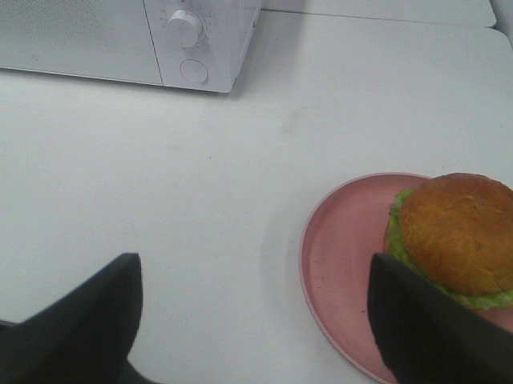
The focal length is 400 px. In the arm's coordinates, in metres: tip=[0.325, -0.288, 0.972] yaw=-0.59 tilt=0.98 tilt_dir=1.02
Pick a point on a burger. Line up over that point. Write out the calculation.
Burger: at (457, 241)
Where the gripper would land: below the picture
Gap right in the picture ≈ 0.124 m
Gap up in the picture ≈ 0.070 m
Picture right, in the arm's axes = (cos(yaw), sin(yaw)) = (cos(-0.59), sin(-0.59)) = (0.831, -0.556)
Picture up, in the arm's axes = (-sin(yaw), cos(yaw)) = (0.556, 0.831)
Move = gap right · picture right + gap up · picture up = 0.124 · (0.831, -0.556) + 0.070 · (0.556, 0.831) = (0.142, -0.011) m
Target = tip + move = (0.325, -0.288) + (0.142, -0.011) = (0.467, -0.299) m
Distance to move = √(0.142² + (-0.011)²) = 0.142 m
Lined up already (within 0.02 m)? 0.142 ≥ 0.02, so no
